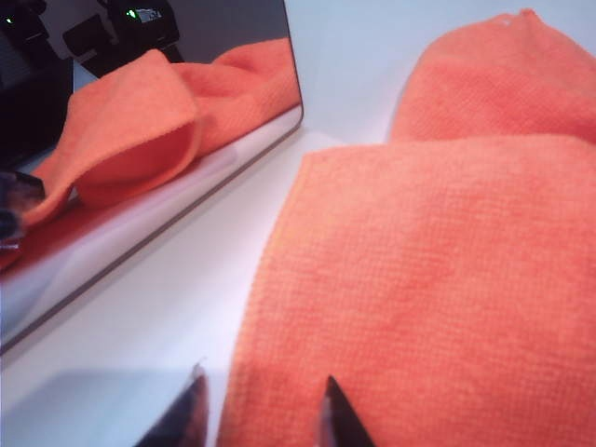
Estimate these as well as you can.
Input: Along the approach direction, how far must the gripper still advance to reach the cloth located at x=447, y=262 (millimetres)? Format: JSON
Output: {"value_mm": 24}
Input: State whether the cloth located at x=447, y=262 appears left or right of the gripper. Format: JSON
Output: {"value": "right"}
